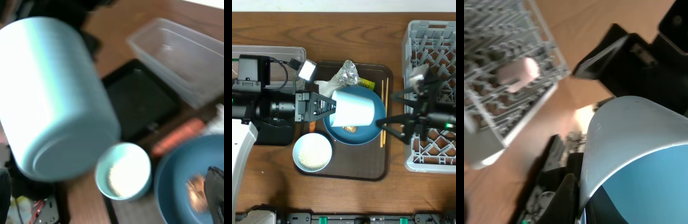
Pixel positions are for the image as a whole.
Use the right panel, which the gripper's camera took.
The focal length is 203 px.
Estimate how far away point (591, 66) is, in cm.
19.4
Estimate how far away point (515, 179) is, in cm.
48.4
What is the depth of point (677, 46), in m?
0.196
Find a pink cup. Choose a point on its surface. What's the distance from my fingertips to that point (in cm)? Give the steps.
Where the fingertips would meet: pixel (578, 183), depth ≈ 9.5 cm
Pink cup: pixel (517, 69), depth ≈ 49.4 cm
Ahead = object depth - fingertip depth = 49.4 - 9.5 = 39.9 cm
Right of the fingertips ≈ -15.4 cm
Down from the fingertips ≈ -13.9 cm
Straight-line distance = sqrt(ahead^2 + right^2 + down^2) = sqrt(39.9^2 + (-15.4)^2 + (-13.9)^2) = 45.0 cm
